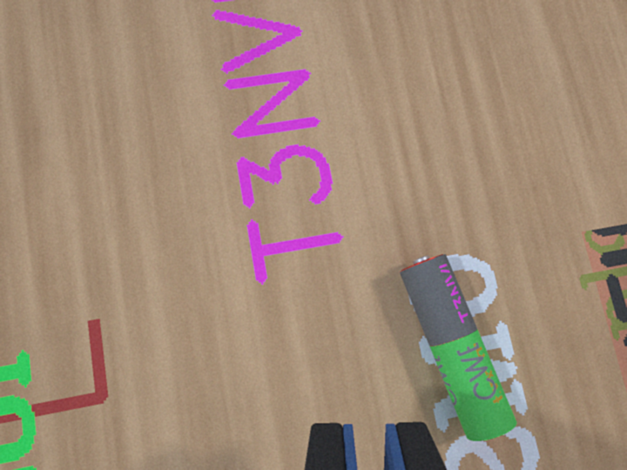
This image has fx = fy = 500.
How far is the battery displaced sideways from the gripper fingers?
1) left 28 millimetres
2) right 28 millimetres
2
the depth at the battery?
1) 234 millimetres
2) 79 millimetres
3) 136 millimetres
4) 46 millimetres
3
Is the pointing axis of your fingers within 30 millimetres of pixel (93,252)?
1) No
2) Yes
1
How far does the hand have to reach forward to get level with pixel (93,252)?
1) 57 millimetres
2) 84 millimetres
1
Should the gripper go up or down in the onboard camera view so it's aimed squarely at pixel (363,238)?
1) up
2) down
1
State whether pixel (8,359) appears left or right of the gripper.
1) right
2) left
2
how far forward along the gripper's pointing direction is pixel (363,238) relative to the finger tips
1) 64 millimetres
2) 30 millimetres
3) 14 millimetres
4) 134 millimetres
1
